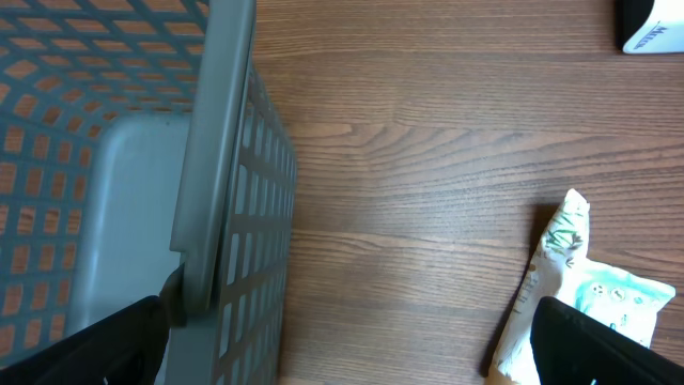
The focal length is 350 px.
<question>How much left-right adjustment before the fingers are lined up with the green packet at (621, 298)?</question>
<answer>right 25.7 cm</answer>
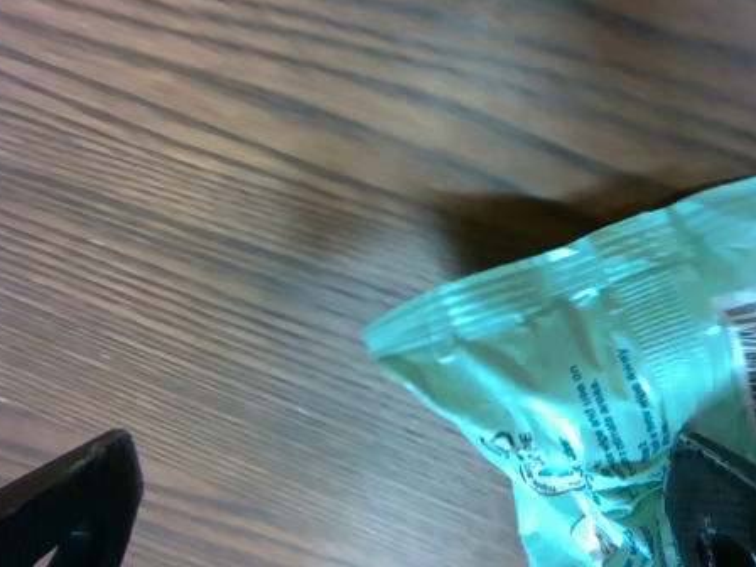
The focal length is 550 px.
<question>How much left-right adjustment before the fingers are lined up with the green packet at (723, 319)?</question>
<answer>right 5.4 cm</answer>
